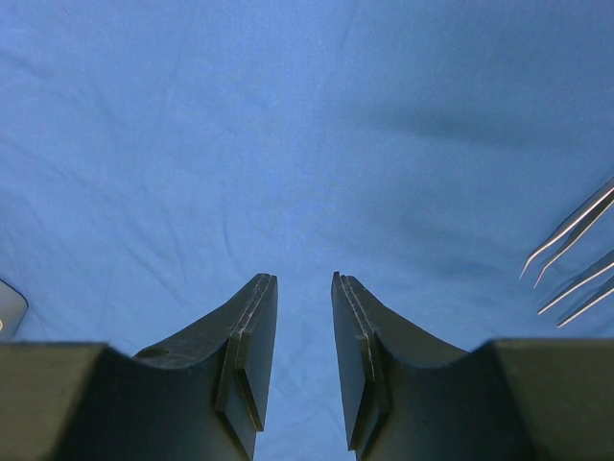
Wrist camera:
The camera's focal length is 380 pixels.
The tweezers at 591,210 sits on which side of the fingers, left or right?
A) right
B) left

A

